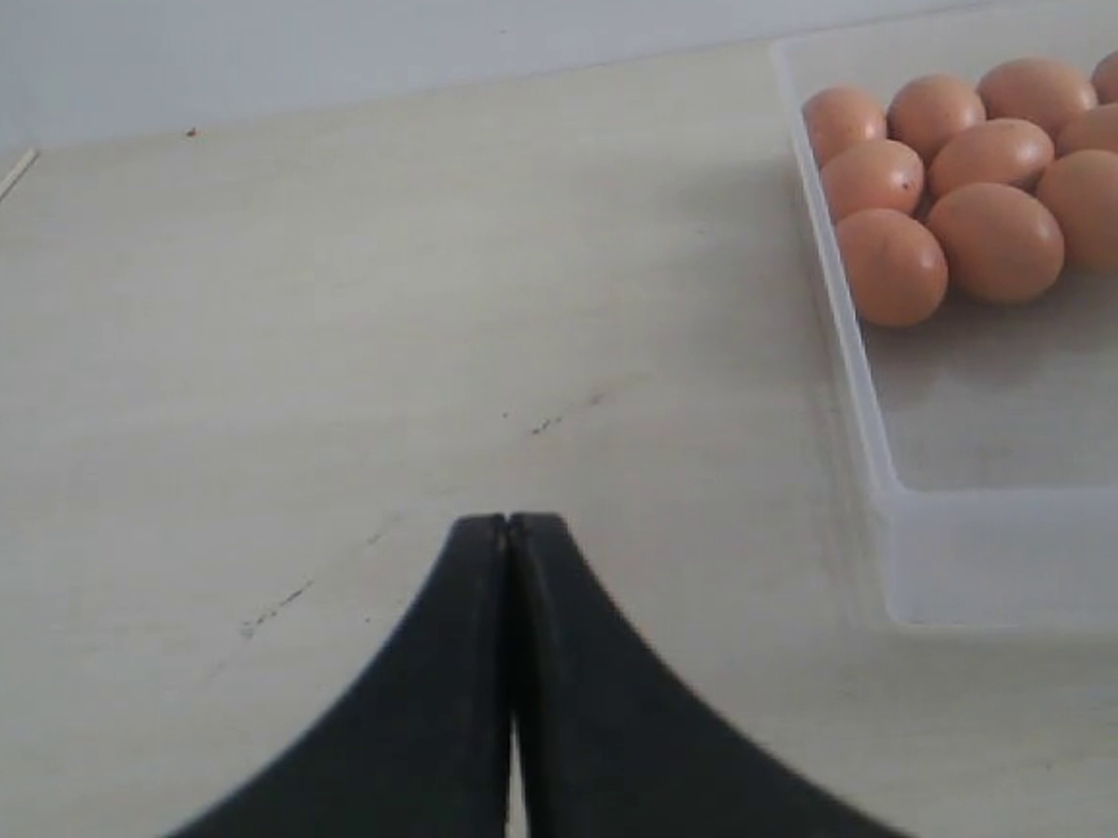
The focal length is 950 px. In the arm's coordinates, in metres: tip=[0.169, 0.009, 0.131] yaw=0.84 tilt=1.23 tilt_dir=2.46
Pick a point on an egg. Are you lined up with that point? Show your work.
Egg: pixel (999, 238)
Going straight down, the gripper lands: below the picture
Error right in the picture ~ 0.169 m
Error up in the picture ~ 0.222 m
Picture right, in the arm's axes = (cos(yaw), sin(yaw)) = (cos(0.84), sin(0.84)) = (0.667, 0.745)
Picture up, in the arm's axes = (-sin(yaw), cos(yaw)) = (-0.745, 0.667)
Move = error right * picture right + error up * picture up = 0.169 * (0.667, 0.745) + 0.222 * (-0.745, 0.667) = (-0.053, 0.274) m
Goal = tip + move = (0.169, 0.009) + (-0.053, 0.274) = (0.116, 0.283) m
Distance to move = sqrt((-0.053)**2 + 0.274**2) = 0.279 m
Lined up (within 0.02 m)? 0.279 >= 0.02, so no
